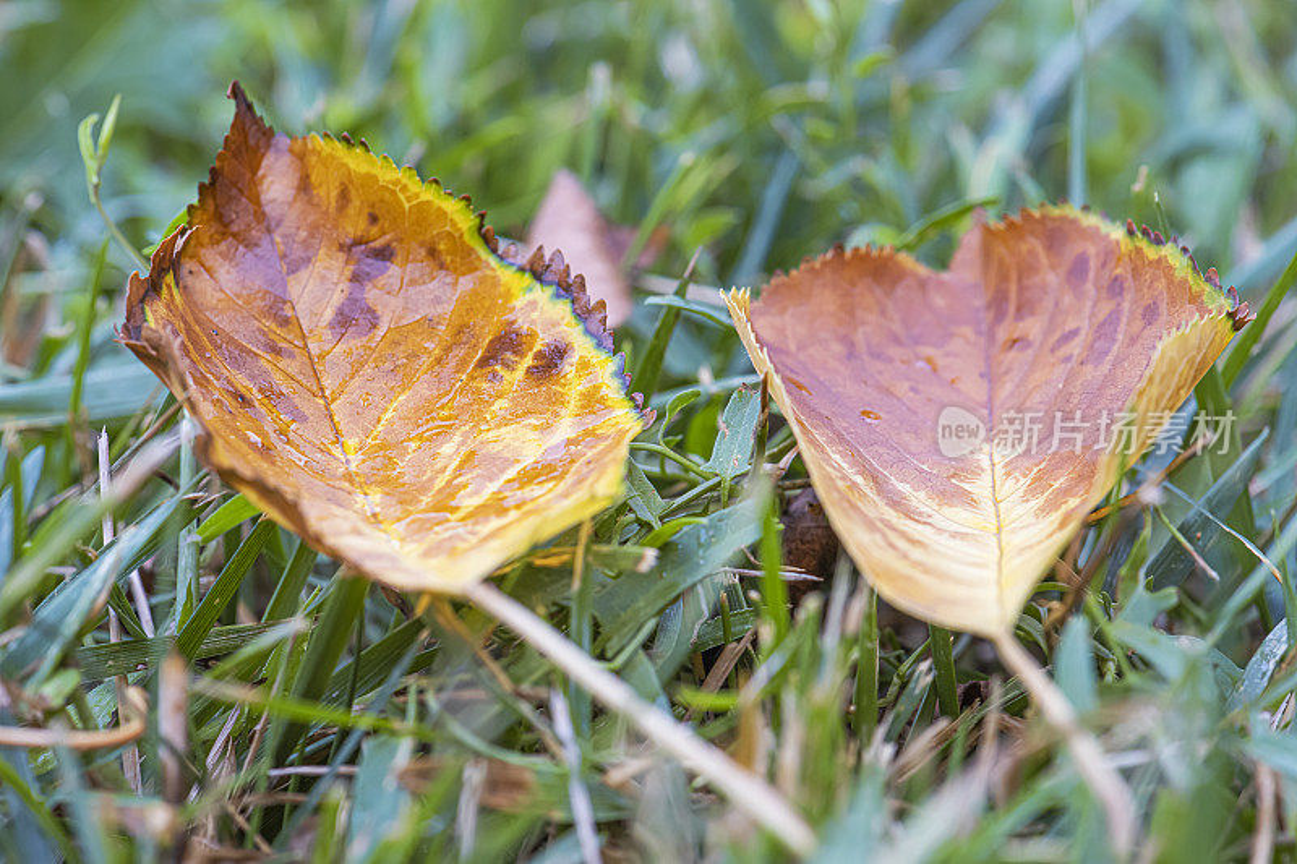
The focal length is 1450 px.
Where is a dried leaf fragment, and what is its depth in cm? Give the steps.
Position in the image: (380, 362)
Endpoints: (190, 221), (594, 513)
Size in the image = sqrt((594 - 190)**2 + (513 - 221)**2) = 498 px
True size ~ 4.8 cm
Distance from the camera = focal length * true size / size in the image = 1450 * 4.8 / 498 = 14.0 cm
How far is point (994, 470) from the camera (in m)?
0.141
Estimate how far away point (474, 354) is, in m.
0.141
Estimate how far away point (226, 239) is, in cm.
14.1
